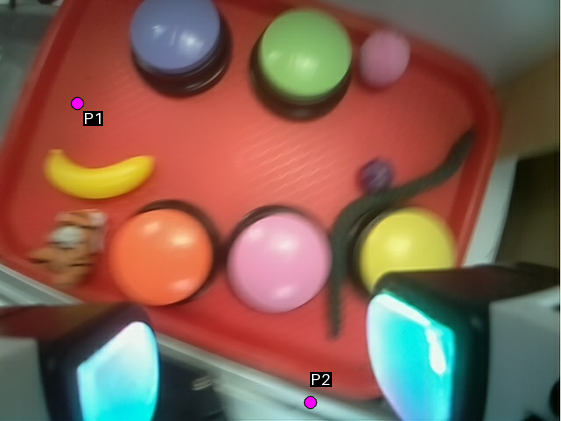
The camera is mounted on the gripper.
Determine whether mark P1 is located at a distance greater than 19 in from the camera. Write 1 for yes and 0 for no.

0

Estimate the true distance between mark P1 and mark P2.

12.7 in

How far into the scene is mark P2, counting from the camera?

9.0 in

